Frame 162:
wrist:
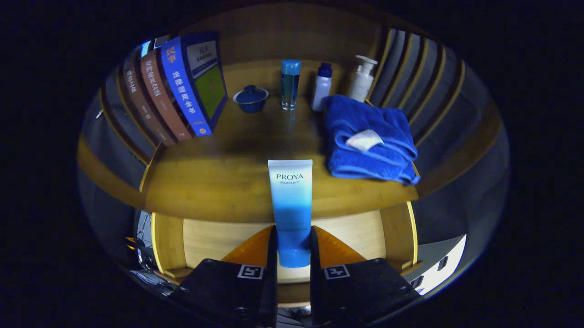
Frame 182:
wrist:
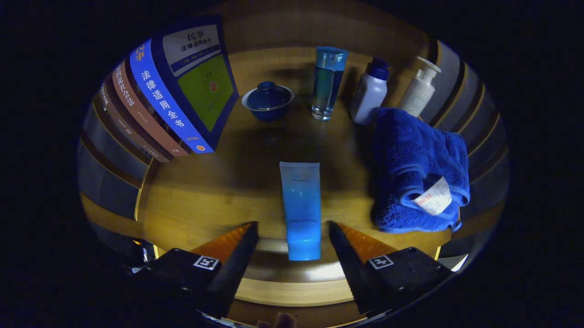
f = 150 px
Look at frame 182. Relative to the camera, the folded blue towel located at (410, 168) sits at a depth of 10.1 centimeters.
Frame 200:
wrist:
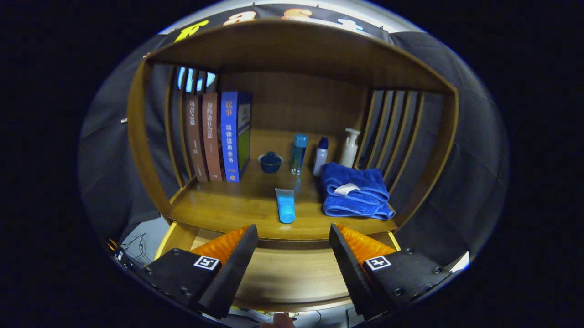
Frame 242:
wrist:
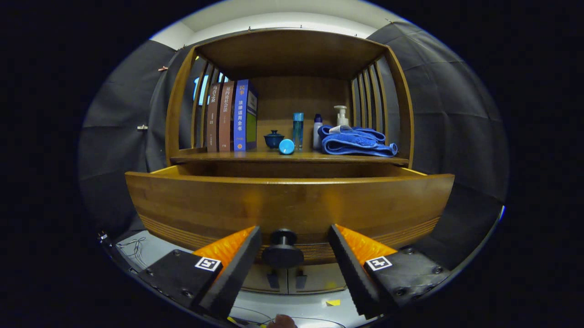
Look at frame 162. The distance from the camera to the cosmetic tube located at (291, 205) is 11.6 centimeters.
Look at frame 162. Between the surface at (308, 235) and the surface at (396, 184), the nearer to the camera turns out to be the surface at (308, 235).
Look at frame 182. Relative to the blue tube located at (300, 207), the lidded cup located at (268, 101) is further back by 3.7 centimeters.
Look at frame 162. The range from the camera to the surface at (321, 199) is 21.0 centimeters.
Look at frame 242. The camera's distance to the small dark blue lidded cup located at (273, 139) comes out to 47.7 centimeters.
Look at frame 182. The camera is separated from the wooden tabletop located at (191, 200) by 15.9 centimeters.
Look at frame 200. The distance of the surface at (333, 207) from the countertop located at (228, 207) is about 22.5 centimeters.
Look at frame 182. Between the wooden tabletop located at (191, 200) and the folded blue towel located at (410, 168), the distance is 24.8 centimeters.
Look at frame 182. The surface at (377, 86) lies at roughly 14.4 centimeters from the camera.
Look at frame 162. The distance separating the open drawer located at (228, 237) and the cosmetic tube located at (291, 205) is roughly 24.4 centimeters.
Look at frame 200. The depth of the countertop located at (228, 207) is 29.5 centimeters.
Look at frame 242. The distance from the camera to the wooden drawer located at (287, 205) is 14.1 centimeters.
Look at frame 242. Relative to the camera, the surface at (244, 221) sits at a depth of 14.4 centimeters.
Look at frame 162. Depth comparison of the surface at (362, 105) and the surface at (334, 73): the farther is the surface at (334, 73).
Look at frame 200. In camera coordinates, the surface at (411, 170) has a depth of 66.6 centimeters.
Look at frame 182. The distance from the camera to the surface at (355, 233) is 11.5 centimeters.
